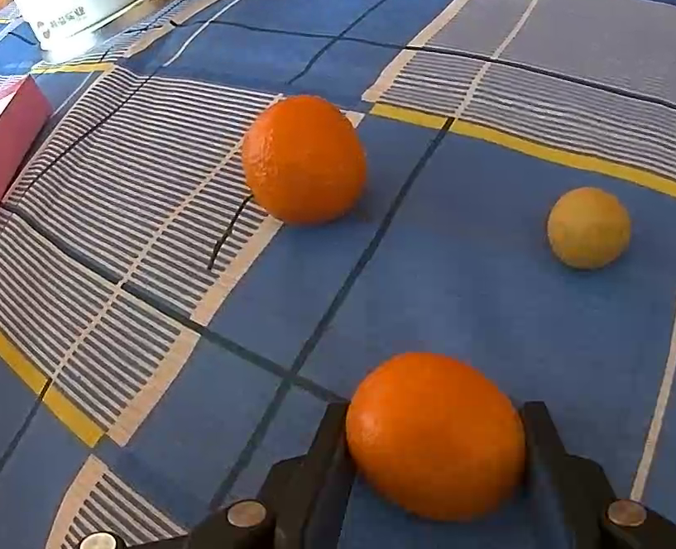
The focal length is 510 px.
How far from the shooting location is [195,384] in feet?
0.466

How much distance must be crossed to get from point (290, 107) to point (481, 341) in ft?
0.292

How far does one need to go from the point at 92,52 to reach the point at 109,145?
0.159m

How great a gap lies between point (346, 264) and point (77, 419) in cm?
10.0

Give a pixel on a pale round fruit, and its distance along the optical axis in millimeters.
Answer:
(589, 226), 126 millimeters

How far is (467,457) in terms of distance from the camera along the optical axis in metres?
0.092

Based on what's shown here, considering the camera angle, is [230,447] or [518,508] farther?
[230,447]

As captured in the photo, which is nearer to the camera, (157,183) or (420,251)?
(420,251)

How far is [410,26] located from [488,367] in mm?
182

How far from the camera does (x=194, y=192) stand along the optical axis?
0.627 ft

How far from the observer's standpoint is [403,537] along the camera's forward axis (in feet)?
0.346

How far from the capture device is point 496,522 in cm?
10.2

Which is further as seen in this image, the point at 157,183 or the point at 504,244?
the point at 157,183

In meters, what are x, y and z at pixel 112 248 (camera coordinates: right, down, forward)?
(-0.088, -0.010, 0.184)

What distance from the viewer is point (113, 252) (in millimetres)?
182

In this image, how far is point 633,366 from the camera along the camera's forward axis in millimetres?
115

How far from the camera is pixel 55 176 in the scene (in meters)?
0.219

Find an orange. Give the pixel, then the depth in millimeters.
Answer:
(437, 436), 94 millimeters

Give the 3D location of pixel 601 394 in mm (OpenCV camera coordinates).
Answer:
(66, 31, 114)
